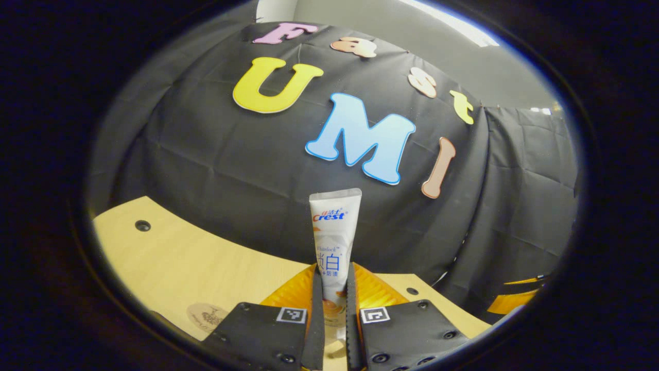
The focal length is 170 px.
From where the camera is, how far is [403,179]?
72.3 centimetres

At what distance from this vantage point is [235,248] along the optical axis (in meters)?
0.445

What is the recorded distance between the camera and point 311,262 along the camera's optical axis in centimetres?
69.4

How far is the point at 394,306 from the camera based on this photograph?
0.198 feet

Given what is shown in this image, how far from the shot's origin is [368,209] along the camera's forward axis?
70.3 cm

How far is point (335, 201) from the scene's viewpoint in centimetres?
10.8

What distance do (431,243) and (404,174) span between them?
560 millimetres

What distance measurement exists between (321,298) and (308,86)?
770mm

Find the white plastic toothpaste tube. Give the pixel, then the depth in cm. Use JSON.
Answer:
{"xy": [333, 231], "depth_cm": 10.7}

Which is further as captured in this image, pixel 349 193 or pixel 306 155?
pixel 306 155

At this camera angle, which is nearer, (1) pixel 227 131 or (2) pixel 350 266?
(2) pixel 350 266

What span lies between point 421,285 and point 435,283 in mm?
466

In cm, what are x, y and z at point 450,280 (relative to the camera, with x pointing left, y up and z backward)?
(-78.7, -68.0, -70.5)

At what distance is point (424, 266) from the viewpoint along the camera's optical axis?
87.1 centimetres

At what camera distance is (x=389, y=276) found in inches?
24.51

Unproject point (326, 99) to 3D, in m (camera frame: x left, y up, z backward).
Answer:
(0.022, 0.436, -0.604)

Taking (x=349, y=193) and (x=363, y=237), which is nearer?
(x=349, y=193)

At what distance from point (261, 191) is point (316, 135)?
0.332 m
